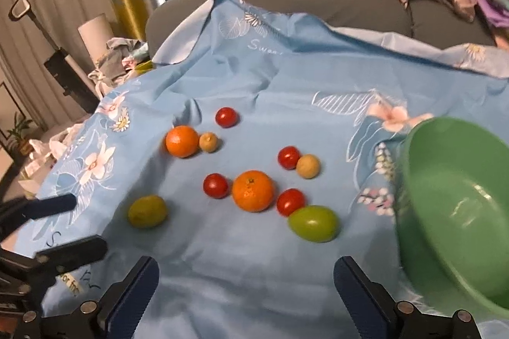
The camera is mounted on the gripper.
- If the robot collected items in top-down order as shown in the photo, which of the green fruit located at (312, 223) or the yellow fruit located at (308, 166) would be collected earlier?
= the yellow fruit
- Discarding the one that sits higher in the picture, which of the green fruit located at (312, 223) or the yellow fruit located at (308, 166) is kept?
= the green fruit
